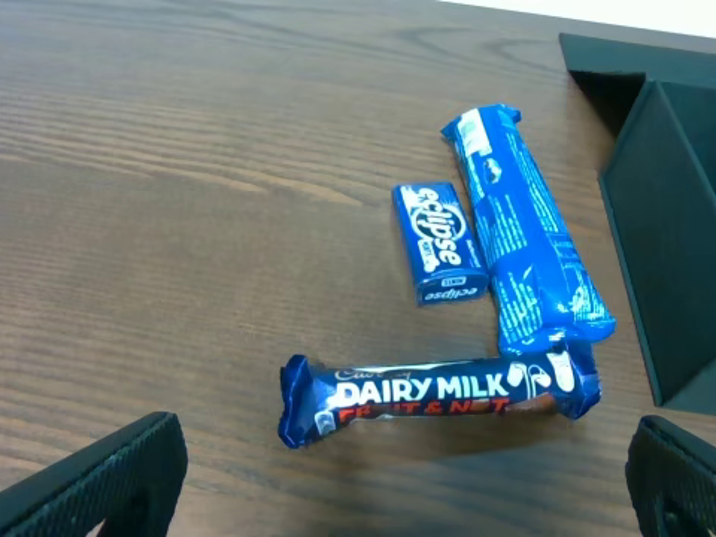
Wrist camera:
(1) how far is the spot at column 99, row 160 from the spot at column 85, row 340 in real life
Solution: Looks like 14.5 centimeters.
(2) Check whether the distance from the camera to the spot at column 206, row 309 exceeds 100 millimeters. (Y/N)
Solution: Y
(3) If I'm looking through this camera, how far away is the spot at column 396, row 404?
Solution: 20.6 centimeters, roughly.
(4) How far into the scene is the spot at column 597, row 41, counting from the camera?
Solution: Maybe 48.4 centimeters.
